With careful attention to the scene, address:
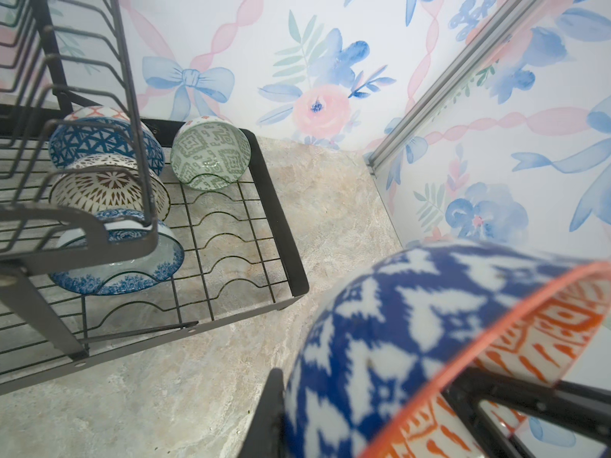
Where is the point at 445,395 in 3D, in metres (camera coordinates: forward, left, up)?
(0.120, -0.065, -0.072)

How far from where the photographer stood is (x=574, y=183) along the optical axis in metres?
0.431

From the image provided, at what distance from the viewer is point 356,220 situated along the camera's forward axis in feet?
1.899

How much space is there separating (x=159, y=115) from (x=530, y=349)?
0.567 meters

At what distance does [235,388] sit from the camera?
31.9 centimetres

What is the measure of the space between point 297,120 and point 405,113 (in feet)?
0.930

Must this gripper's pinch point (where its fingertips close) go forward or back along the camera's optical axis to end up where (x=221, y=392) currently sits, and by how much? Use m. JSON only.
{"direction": "forward", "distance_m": 0.217}

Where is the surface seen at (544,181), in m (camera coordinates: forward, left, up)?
(0.461, -0.412, 0.077)

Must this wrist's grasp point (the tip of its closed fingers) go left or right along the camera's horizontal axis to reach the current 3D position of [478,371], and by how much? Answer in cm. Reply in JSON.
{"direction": "right", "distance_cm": 8.1}

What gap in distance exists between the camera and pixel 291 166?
560mm

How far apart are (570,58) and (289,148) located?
49.5 cm

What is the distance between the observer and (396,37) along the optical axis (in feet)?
1.600

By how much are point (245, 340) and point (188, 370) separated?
0.255 ft

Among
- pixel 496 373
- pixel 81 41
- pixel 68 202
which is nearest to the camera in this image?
pixel 496 373

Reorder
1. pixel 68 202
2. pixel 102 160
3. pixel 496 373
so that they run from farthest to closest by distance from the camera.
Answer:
pixel 68 202 → pixel 102 160 → pixel 496 373

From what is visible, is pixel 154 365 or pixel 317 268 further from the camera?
pixel 317 268

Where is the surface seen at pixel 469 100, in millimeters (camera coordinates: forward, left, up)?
(566, -349, 254)

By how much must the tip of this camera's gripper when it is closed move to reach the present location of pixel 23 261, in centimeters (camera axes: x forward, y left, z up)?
(0.1, 10.3, 4.2)

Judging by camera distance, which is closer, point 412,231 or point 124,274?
point 124,274

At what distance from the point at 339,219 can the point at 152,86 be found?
0.408 meters

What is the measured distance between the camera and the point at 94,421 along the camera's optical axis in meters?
0.247

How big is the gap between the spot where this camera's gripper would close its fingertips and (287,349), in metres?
0.305

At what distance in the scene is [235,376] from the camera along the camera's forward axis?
32.6 centimetres

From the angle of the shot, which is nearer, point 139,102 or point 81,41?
point 81,41

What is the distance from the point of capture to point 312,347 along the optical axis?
6.7cm

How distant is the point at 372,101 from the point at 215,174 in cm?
39.1

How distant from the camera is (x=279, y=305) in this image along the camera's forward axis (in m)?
0.352
